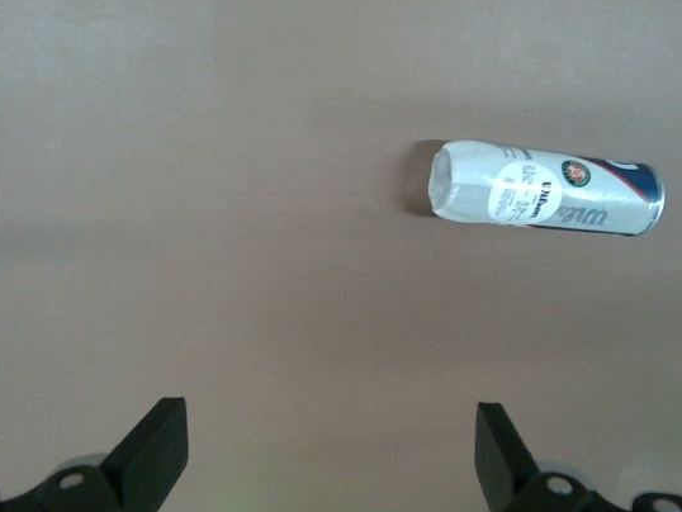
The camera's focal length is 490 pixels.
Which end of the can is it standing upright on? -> Neither; it's lying on its side
In this picture, how far from the camera is the can at (546,186)? -> 424mm.
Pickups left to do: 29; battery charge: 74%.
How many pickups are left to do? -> There are 29 pickups left to do.
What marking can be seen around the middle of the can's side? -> There is a white circle with dark printing inside it.
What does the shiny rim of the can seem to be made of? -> Metal
How far does pixel (230,426) sit from pixel (137,399)? -> 103mm.
